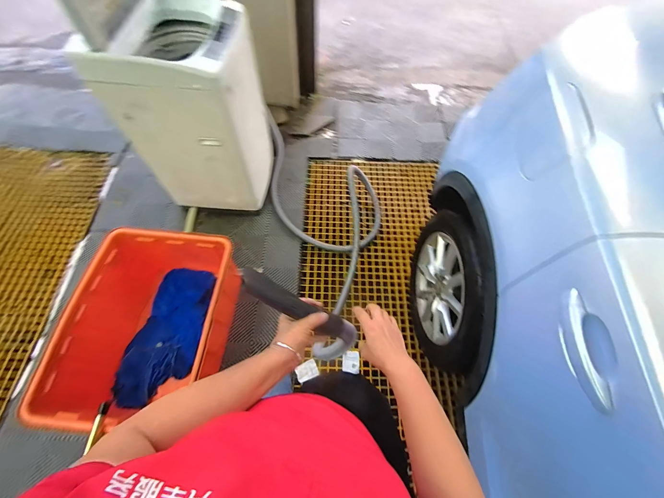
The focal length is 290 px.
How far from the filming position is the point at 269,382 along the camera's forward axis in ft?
1.49

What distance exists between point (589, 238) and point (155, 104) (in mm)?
1467

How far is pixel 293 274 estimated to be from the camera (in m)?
1.58

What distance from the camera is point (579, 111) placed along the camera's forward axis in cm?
66.3

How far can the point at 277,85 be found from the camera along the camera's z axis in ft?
6.07

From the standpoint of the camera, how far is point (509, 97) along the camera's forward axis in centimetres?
98.4

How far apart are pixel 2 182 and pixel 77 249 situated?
694 millimetres

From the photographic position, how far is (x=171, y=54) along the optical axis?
4.312 feet

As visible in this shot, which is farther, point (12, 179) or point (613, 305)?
point (12, 179)

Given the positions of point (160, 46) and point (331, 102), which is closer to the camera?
point (160, 46)

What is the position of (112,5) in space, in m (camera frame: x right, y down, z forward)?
(-0.750, -0.832, 0.978)

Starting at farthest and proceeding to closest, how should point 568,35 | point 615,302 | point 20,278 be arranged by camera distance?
point 20,278 > point 568,35 > point 615,302

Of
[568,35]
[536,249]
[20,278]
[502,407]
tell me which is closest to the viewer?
[536,249]

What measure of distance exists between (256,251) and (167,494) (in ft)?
4.75

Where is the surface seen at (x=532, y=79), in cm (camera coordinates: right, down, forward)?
(63.4, -53.5, 90.5)

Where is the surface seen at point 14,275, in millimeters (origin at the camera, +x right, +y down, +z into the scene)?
(-1626, 134, 1469)

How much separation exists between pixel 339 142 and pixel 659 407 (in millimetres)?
1982

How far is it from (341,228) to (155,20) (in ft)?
4.09

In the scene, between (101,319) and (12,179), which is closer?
(101,319)

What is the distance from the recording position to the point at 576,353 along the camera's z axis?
53.7cm

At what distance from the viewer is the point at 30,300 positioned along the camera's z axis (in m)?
1.41

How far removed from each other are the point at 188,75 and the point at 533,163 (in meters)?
1.16

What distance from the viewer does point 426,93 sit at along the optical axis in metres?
2.41
